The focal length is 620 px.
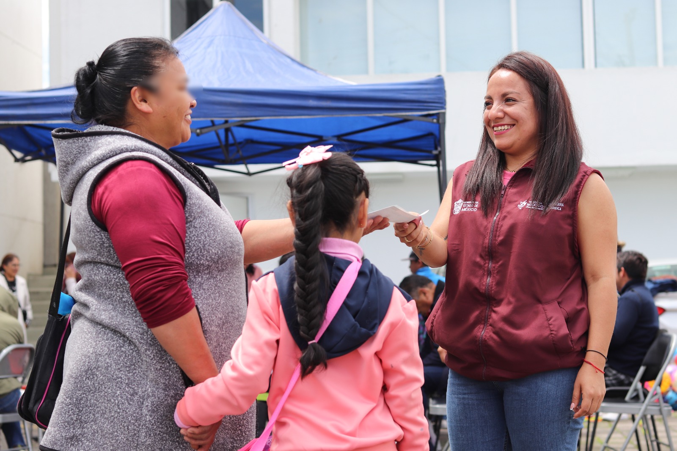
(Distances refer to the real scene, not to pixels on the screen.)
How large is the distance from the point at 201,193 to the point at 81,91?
43 cm

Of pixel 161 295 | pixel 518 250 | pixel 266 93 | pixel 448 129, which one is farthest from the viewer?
pixel 448 129

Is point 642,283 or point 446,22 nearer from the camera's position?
point 642,283

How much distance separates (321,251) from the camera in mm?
1595

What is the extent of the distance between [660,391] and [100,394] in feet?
12.1

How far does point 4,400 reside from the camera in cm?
399

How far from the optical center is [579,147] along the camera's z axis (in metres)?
1.91

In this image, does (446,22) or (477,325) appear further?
(446,22)

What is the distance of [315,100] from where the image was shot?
4.16 m

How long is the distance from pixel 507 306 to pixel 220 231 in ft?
2.80

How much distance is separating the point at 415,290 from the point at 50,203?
12070mm

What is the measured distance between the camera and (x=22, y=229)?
42.7 feet

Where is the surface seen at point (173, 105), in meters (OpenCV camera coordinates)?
(-0.45, -0.33, 1.69)

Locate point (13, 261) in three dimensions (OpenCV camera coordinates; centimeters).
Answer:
(-466, 51, 886)

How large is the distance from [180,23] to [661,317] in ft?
28.8

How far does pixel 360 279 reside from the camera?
62.6 inches

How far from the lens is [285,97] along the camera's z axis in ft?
13.6

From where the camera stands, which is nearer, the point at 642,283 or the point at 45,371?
the point at 45,371

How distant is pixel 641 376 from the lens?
4051 mm

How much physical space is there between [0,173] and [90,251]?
494 inches

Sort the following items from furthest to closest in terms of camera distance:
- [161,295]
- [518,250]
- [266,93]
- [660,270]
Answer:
[660,270]
[266,93]
[518,250]
[161,295]

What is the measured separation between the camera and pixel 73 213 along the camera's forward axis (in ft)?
5.02

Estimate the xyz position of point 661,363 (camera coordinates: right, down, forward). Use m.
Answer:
(2.09, 0.89, 4.00)
